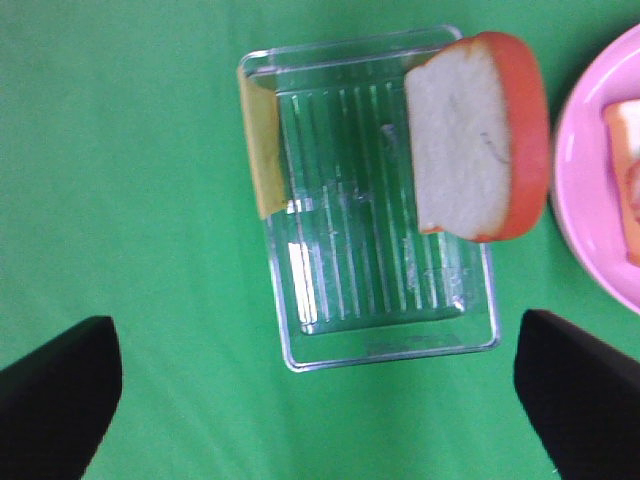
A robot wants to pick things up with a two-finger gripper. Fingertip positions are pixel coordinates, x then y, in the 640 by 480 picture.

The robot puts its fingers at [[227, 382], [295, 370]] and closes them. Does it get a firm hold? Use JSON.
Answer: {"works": false, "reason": "finger_hits_object"}

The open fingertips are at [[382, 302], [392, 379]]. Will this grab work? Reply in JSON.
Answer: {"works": true}

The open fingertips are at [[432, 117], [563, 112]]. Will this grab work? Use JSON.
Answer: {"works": true}

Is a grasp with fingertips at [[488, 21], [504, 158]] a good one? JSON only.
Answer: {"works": false, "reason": "finger_hits_object"}

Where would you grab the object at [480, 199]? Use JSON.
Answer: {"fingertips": [[210, 110], [296, 121]]}

